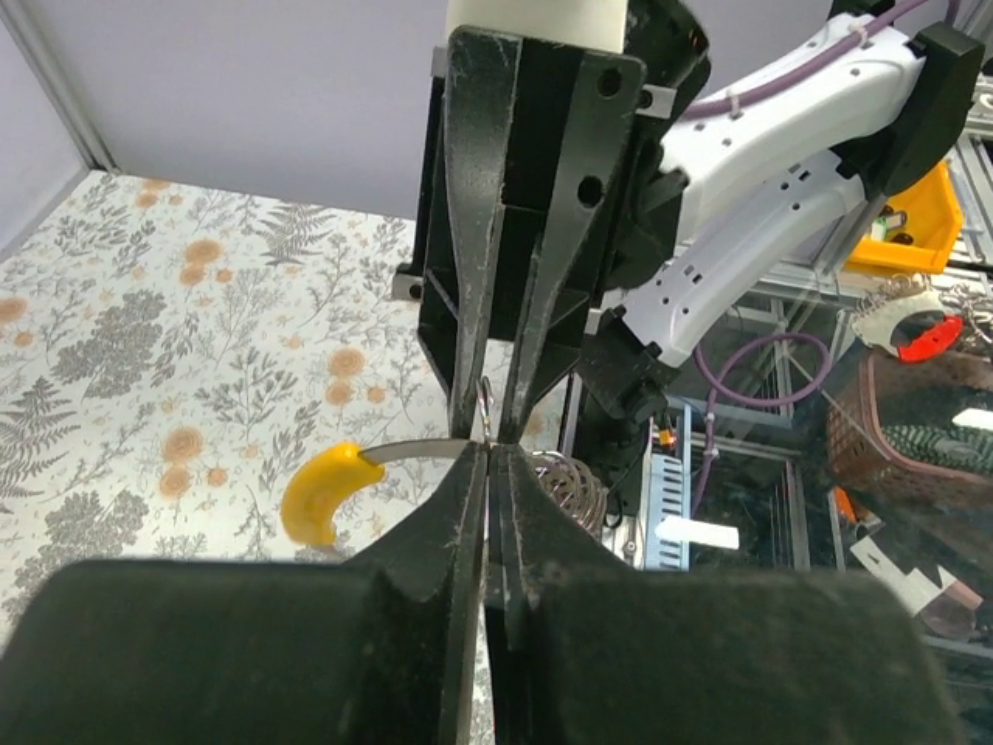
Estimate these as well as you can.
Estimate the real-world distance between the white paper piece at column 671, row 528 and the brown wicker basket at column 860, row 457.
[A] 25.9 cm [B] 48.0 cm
[A]
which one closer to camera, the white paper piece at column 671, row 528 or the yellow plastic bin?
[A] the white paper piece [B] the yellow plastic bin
[A]
